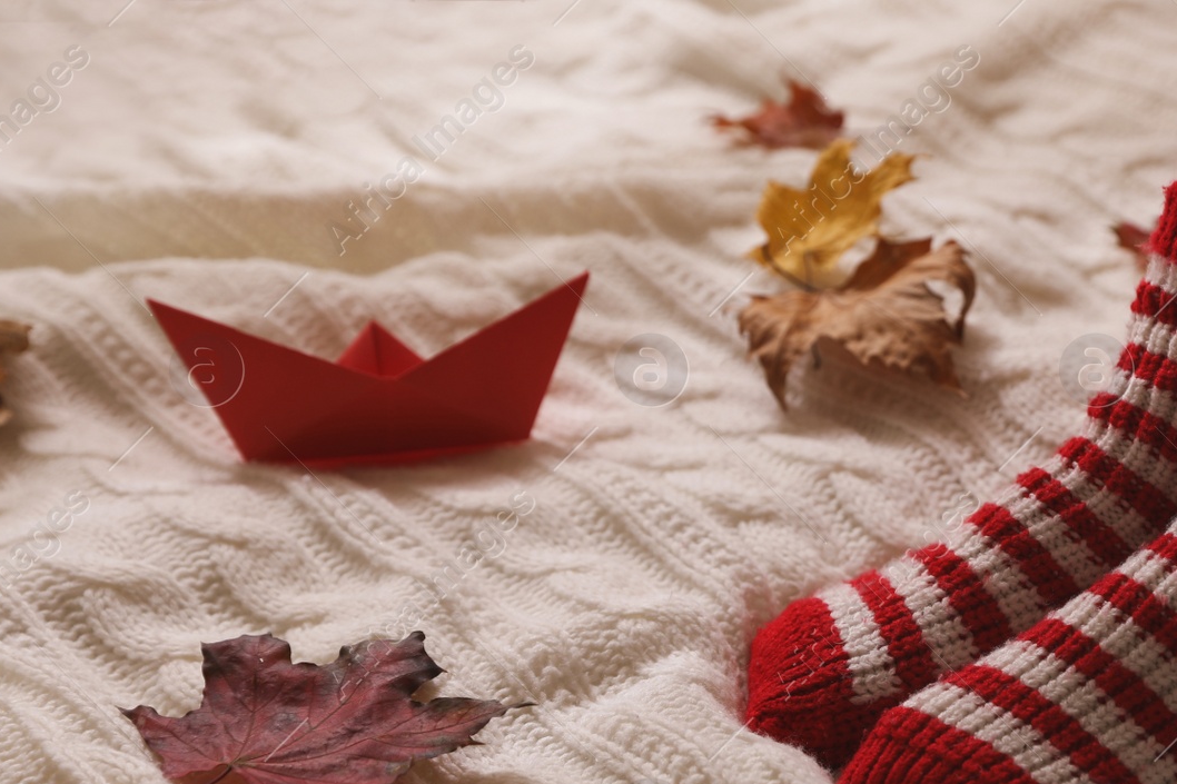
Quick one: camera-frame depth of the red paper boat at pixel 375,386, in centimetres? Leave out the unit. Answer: 76.8
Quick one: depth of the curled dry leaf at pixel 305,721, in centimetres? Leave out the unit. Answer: 66.0
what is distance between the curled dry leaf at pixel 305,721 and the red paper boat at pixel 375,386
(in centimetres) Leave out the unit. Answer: 16.7
